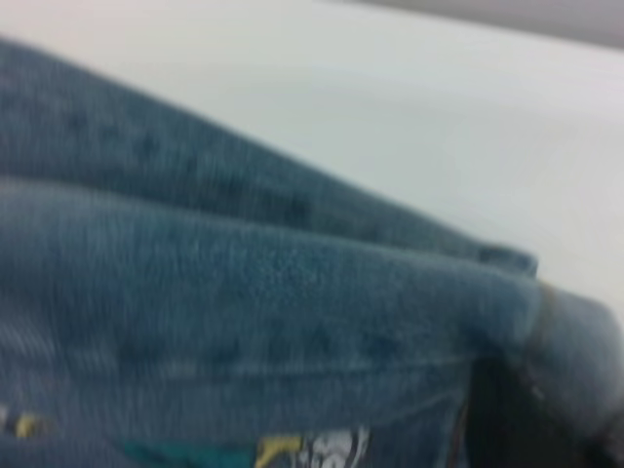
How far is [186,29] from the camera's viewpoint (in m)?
0.303

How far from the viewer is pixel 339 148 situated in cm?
26.7

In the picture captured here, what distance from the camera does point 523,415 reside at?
0.099 m

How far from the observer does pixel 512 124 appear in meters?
0.274

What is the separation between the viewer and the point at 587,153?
0.873ft

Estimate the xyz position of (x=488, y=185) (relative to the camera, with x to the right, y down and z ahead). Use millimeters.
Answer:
(79, -23, 257)

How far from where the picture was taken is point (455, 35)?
0.986 feet

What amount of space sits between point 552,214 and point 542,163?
2.6 cm

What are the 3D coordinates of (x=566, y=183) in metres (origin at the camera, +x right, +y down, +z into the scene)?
(0.112, -0.024, 0.258)

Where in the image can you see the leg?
(292, 292)

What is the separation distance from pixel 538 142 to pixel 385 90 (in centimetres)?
7.4

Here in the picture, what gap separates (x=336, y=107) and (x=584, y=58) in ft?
0.413

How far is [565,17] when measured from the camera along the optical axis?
0.310m

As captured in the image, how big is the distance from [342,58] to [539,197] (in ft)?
0.377

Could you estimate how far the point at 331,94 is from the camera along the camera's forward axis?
0.282 metres
